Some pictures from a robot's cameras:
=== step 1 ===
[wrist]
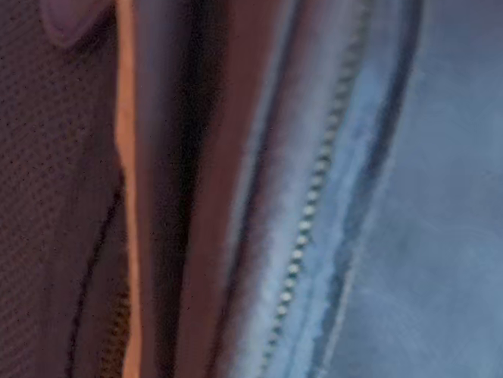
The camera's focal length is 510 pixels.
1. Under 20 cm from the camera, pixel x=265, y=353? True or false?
True.
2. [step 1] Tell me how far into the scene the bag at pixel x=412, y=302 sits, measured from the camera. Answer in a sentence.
I'd say 7.2 cm.
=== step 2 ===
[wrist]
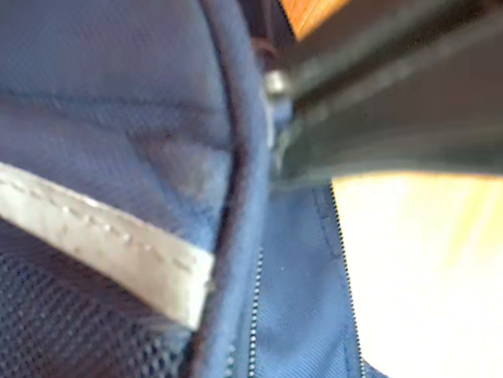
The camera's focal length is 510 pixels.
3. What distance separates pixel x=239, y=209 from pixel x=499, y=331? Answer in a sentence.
It's about 25.6 cm.
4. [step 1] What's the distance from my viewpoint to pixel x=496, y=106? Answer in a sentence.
It's roughly 6.6 cm from the lens.
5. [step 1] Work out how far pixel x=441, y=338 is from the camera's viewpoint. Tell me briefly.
About 7.3 cm.
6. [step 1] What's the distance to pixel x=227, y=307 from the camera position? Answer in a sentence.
I'd estimate 6.6 cm.
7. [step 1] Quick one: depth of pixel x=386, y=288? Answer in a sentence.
I'd estimate 7.1 cm.
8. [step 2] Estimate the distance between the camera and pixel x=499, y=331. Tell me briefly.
Approximately 28.4 cm.
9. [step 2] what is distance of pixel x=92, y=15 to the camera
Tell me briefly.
Around 8.5 cm.
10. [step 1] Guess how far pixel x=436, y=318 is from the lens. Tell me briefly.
Depth: 7.3 cm.
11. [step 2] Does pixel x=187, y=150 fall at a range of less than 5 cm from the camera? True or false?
False.
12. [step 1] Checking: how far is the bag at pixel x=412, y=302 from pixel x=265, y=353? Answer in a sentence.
My estimate is 2.1 cm.
